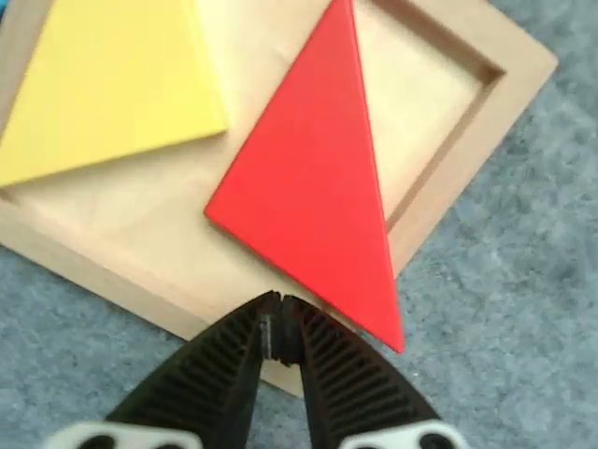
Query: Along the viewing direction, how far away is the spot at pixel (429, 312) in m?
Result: The spot at pixel (429, 312) lies at roughly 0.133 metres from the camera.
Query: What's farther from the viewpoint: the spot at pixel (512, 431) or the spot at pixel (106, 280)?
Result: Given the spot at pixel (512, 431) and the spot at pixel (106, 280), the farther one from the lens is the spot at pixel (512, 431).
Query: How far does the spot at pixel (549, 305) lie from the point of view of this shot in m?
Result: From the lens, the spot at pixel (549, 305) is about 0.132 metres away.
